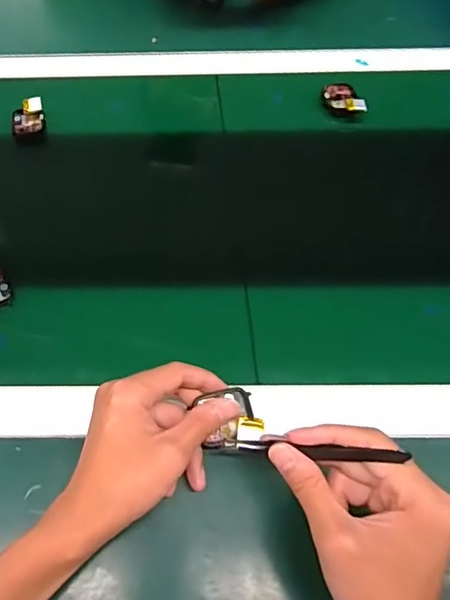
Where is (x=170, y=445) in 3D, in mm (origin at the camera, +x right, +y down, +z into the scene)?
(-39, 94, 326)

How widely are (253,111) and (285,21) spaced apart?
0.189 m

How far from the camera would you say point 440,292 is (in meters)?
0.512

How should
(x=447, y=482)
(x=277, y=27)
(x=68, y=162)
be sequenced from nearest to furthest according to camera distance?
(x=447, y=482) < (x=277, y=27) < (x=68, y=162)

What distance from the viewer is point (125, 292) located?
17.40 inches

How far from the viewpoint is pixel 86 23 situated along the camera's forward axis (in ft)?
2.086

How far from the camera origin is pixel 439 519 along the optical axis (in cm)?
30.2

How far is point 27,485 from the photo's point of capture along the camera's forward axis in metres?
0.354

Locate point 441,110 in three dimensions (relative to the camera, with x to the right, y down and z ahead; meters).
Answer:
(0.238, -0.222, 0.613)

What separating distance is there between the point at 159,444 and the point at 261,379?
0.425ft

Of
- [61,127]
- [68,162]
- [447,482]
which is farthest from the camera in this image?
[68,162]

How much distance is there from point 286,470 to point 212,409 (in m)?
0.061

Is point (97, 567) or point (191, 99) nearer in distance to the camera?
point (97, 567)

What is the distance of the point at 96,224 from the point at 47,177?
122mm

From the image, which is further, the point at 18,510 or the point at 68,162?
the point at 68,162

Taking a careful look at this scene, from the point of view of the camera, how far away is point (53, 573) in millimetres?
291

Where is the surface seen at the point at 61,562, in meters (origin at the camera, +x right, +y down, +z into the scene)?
(-0.102, 0.158, 0.292)

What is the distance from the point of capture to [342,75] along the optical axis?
24.48 inches

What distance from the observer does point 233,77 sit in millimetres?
604

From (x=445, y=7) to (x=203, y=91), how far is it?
0.374 metres

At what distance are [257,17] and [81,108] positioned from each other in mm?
296

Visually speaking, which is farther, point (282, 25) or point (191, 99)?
point (282, 25)

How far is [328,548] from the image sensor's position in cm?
30.6
